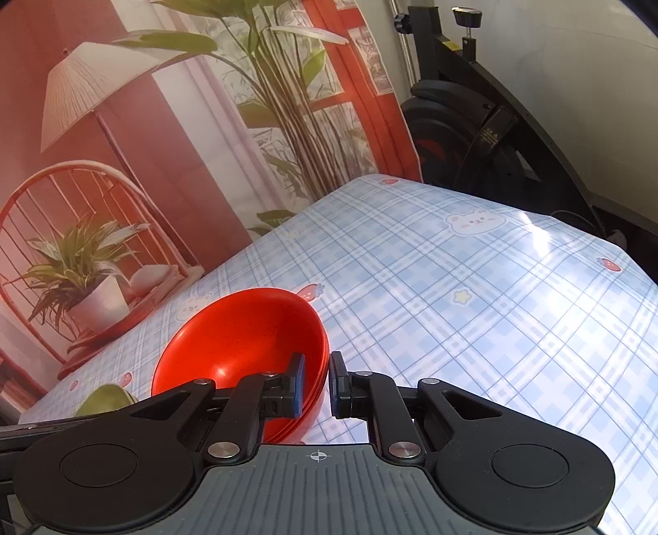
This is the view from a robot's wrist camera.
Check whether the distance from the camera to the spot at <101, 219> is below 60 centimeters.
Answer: yes
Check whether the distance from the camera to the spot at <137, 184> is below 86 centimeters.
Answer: yes
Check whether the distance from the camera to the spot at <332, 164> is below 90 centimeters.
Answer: yes
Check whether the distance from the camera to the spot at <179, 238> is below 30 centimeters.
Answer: no
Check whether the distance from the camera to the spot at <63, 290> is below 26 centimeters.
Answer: no
